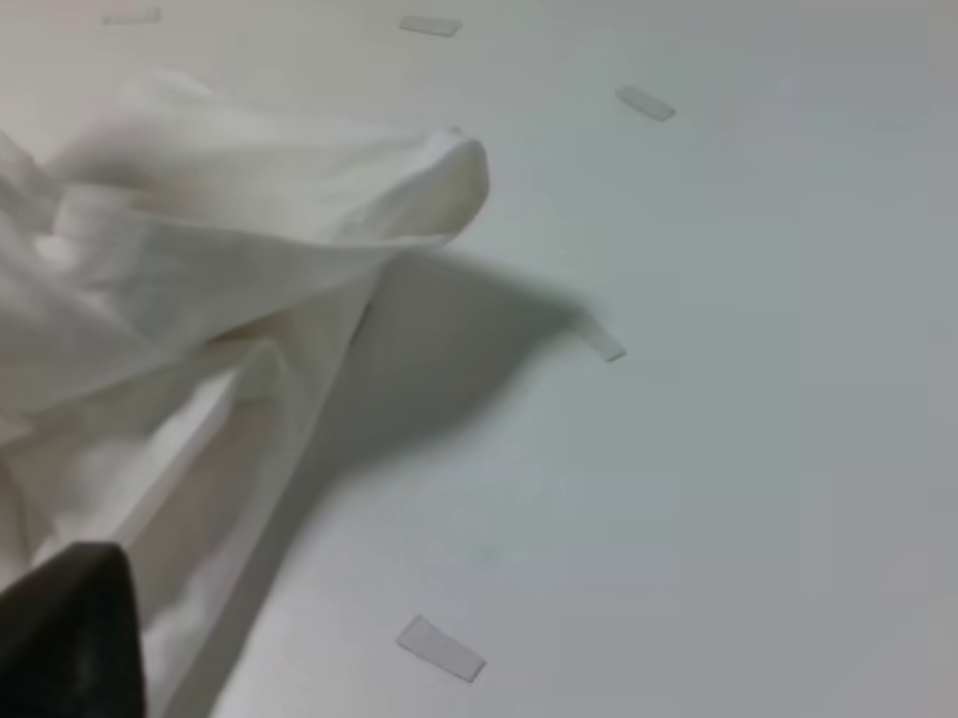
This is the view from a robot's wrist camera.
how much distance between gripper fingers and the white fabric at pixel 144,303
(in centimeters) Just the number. 28.1
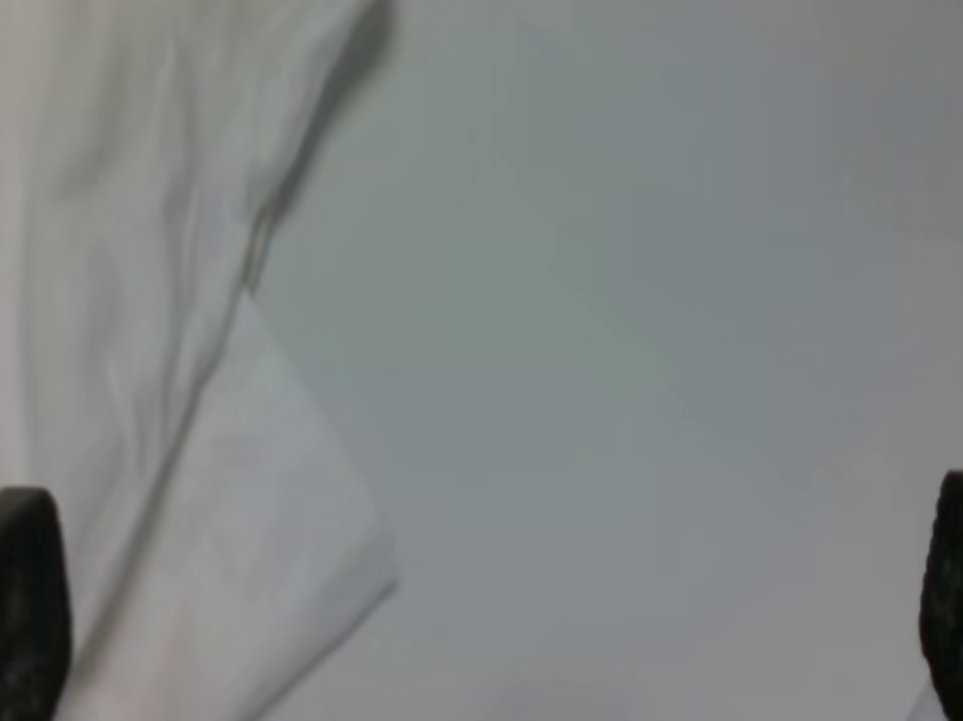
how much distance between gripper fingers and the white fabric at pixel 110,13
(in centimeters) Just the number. 19.6
